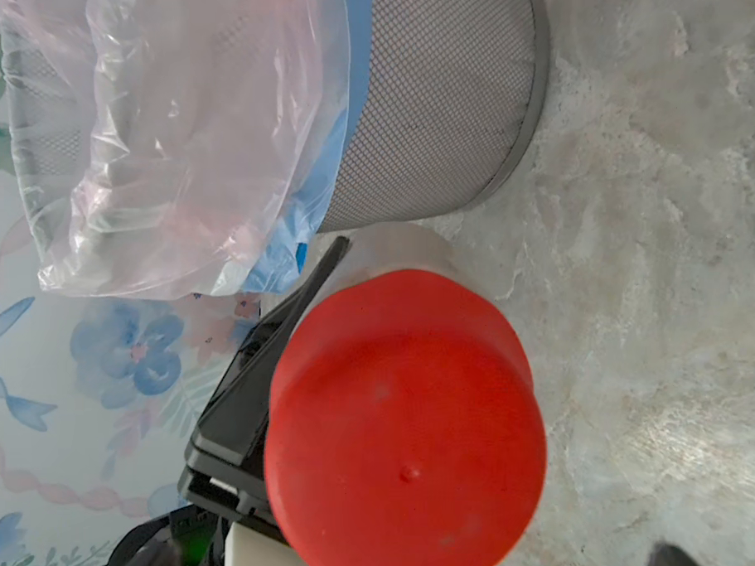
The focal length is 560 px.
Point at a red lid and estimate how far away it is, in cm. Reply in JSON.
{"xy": [408, 457], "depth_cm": 11.7}
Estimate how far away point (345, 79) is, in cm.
25.7
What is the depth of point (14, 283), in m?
0.612
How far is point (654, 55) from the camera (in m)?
0.335
